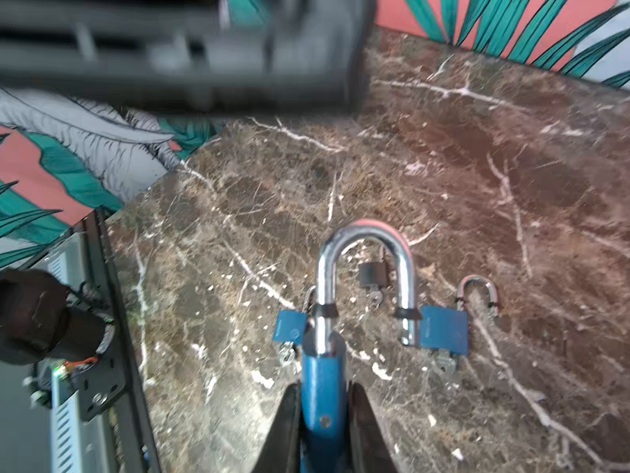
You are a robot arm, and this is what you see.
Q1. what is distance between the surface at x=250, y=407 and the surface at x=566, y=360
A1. 0.313 m

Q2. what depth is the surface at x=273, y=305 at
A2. 0.348 m

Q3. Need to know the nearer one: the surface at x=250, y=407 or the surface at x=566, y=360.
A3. The surface at x=566, y=360

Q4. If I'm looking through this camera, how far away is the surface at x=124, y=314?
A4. 0.422 m

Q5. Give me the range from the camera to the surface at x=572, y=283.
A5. 0.258 m

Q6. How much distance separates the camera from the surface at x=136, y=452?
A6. 0.310 m

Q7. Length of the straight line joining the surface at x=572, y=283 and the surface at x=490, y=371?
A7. 0.119 m

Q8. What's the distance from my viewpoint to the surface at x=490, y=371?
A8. 0.243 m

